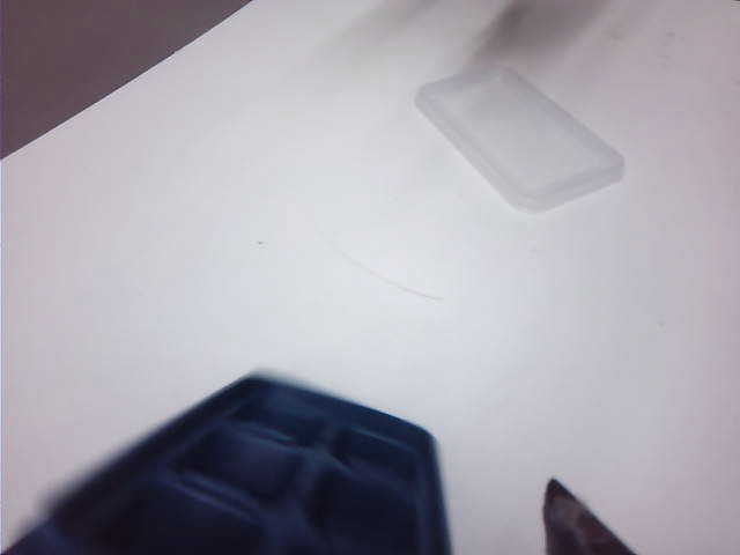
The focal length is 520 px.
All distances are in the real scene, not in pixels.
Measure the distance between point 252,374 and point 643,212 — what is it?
7.58 inches

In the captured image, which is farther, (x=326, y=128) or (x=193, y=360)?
(x=326, y=128)

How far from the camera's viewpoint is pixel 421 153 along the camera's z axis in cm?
27.5

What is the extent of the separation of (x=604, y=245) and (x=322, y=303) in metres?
0.128

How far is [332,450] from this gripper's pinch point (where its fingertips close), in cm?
8.1

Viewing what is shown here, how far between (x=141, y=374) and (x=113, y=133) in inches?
6.31

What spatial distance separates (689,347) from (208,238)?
0.664ft

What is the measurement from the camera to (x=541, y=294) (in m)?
0.218

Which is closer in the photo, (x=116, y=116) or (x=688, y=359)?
(x=688, y=359)

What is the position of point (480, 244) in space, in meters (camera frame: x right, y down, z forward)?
(0.045, -0.015, 0.235)

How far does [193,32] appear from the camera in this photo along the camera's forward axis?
0.353 m

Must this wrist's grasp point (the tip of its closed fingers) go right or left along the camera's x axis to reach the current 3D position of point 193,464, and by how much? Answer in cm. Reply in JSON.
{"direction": "left", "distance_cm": 5.0}

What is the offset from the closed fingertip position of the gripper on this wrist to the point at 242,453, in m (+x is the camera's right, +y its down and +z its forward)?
(-0.035, 0.019, 0.076)

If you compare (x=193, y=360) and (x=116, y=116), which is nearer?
(x=193, y=360)

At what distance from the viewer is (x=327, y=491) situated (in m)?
0.163

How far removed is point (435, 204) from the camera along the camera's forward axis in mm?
250

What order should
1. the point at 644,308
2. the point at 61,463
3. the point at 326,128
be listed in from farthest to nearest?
the point at 326,128, the point at 644,308, the point at 61,463

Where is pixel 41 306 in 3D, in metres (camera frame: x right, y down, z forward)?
(-0.134, 0.011, 0.209)

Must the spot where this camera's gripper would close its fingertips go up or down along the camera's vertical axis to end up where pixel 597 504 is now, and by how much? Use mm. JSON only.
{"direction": "down", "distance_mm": 33}

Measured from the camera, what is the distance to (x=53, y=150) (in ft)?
0.911

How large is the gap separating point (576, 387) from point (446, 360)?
4.7cm

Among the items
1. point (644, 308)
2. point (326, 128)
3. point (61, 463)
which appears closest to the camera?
point (61, 463)

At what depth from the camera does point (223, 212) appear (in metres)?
0.245

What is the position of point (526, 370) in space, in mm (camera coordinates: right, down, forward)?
(55, 34, 195)

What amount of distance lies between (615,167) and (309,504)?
0.219m

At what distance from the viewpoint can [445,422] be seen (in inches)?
7.15

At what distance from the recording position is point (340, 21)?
1.214 ft
